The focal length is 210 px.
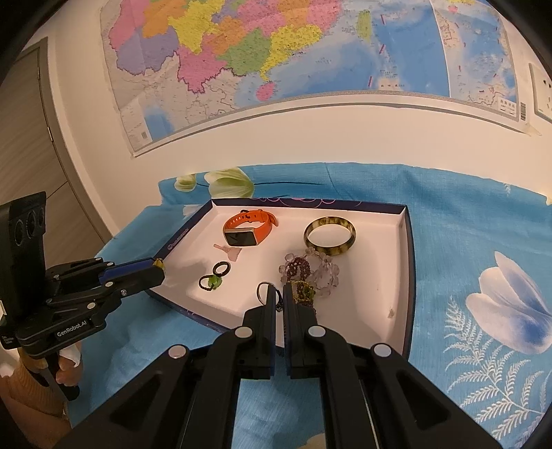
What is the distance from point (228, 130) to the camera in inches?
13.78

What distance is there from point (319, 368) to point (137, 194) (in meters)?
0.84

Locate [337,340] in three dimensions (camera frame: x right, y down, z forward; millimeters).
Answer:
(23, 39, 72)

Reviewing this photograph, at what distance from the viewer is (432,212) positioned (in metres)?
0.23

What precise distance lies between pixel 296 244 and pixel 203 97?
0.32 m

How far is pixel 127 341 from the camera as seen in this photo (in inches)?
7.38

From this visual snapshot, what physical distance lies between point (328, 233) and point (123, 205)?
0.97 m

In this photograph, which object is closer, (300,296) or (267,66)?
(300,296)

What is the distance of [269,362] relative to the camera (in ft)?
0.22

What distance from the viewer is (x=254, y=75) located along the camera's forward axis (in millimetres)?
260

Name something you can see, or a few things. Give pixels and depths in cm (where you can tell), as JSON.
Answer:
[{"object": "tray", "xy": [407, 262], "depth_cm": 17.3}, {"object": "bangle", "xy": [329, 238]}, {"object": "soft woven blue cloth", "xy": [465, 221]}, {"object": "watch", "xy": [247, 229], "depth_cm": 25.6}]

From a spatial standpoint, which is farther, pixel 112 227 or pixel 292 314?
pixel 112 227

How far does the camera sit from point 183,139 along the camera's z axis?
0.41 m

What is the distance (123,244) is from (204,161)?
0.26 meters

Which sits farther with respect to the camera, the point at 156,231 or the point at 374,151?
the point at 156,231

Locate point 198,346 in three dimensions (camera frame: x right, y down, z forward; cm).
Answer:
(-7.5, 10.3, 17.5)

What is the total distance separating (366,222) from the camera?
245 millimetres

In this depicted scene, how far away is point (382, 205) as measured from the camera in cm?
22.6
